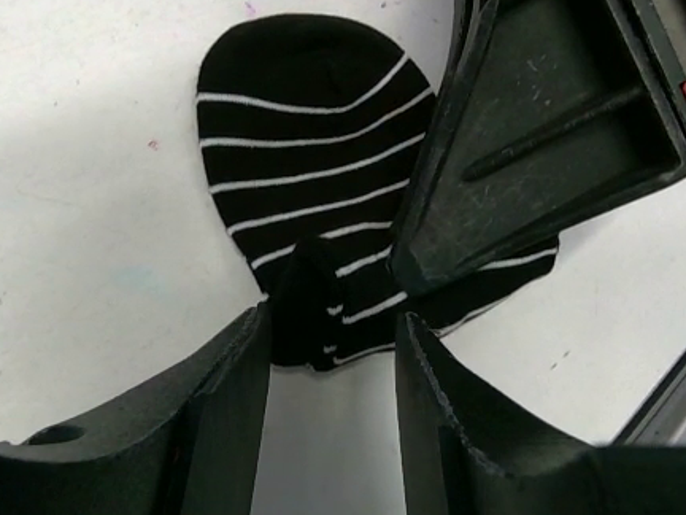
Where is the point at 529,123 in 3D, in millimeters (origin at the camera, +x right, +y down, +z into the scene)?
(49, -35, 160)

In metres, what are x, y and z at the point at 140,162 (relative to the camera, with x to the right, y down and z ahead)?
(-0.054, -0.025, 0.167)

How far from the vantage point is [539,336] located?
0.691 ft

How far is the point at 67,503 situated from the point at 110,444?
0.022 m

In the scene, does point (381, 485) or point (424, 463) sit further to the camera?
point (381, 485)

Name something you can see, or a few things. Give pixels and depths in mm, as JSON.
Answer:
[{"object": "white table", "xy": [10, 104], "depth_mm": 157}]

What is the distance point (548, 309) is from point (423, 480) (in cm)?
14.3

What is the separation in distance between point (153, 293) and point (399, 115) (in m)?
0.099

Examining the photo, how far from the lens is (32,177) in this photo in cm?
15.5

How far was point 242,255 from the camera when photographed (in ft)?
0.567

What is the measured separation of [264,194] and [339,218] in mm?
24

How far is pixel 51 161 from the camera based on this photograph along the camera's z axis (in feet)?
0.517

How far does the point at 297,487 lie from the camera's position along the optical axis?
16.3cm

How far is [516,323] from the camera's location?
0.208m

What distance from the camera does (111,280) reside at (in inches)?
6.15

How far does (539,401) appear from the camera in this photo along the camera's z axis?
20.3 centimetres

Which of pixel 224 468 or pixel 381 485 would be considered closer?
pixel 224 468

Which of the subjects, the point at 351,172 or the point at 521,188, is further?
the point at 351,172
